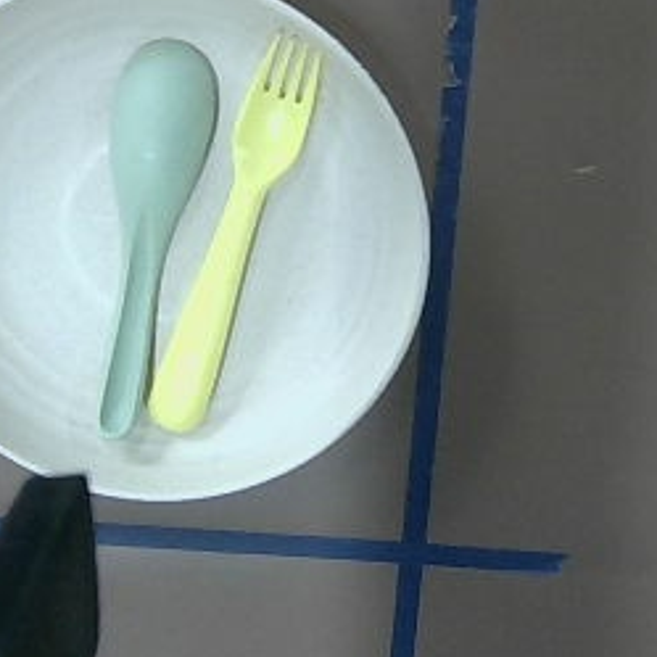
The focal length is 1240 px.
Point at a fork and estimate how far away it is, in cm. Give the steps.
Location: (273, 125)
Endpoints: (171, 428), (300, 40)
Size in the image = sqrt((300 - 171)**2 + (428 - 40)**2) = 409 px
Physical size ~ 15.4 cm
Distance = focal length * physical size / size in the image = 1240 * 15.4 / 409 = 46.7 cm
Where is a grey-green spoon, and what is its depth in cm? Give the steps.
Location: (167, 88)
Endpoints: (133, 423), (171, 39)
Size in the image = sqrt((171 - 133)**2 + (423 - 39)**2) = 386 px
Physical size ~ 14.6 cm
Distance = focal length * physical size / size in the image = 1240 * 14.6 / 386 = 46.9 cm
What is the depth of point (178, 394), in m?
0.465
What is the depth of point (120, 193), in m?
0.449
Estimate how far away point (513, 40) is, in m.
0.449
